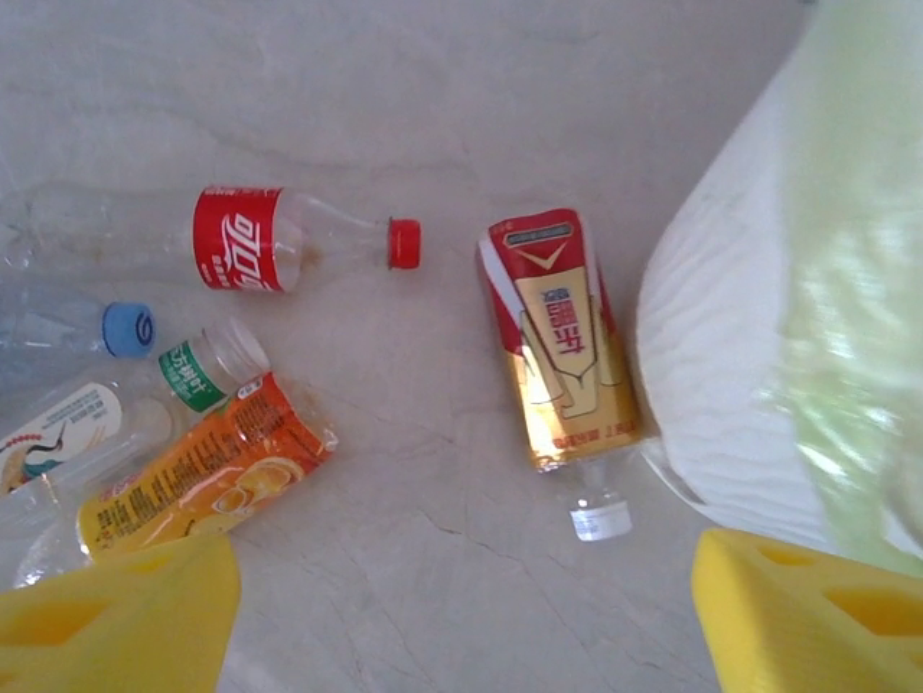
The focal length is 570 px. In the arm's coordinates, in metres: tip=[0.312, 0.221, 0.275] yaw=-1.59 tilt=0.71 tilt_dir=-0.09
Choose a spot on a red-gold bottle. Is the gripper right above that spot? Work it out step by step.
Red-gold bottle: at (561, 340)
Going straight down, the gripper lands at: (438, 512)
Error right in the picture ≈ 0.063 m
Error up in the picture ≈ 0.088 m
Picture right, in the arm's axes = (cos(yaw), sin(yaw)) = (cos(-1.59), sin(-1.59)) = (-0.019, -1.000)
Picture up, in the arm's axes = (-sin(yaw), cos(yaw)) = (1.000, -0.019)
Move = error right * picture right + error up * picture up = 0.063 * (-0.019, -1.000) + 0.088 * (1.000, -0.019) = (0.087, -0.065) m
Goal = tip + move = (0.312, 0.221) + (0.087, -0.065) = (0.399, 0.156) m
Length of the move = sqrt(0.087^2 + (-0.065)^2) = 0.109 m
Lined up (within 0.02 m)? 0.109 >= 0.02, so no
